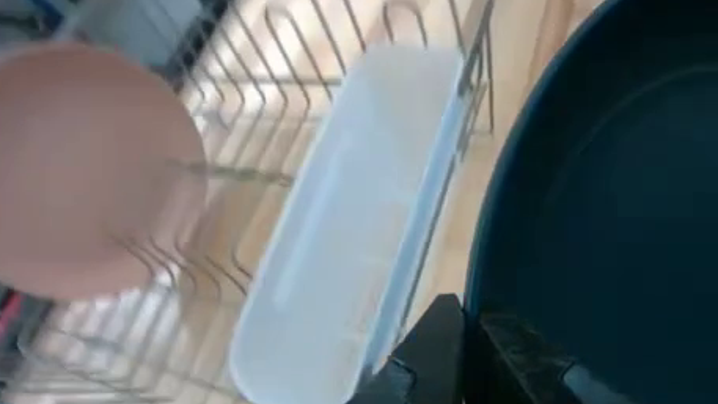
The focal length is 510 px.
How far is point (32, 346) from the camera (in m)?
0.472
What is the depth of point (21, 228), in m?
0.357
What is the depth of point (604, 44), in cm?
12.6
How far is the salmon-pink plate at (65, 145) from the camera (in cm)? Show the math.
Real size: about 18.7 cm
Edge pixels: (50, 43), (78, 297)
Size in pixels = sqrt((78 - 50)^2 + (297 - 43)^2) = 256 px
Depth = focal length * real size / size in pixels = 510 * 18.7 / 256 = 37.3 cm
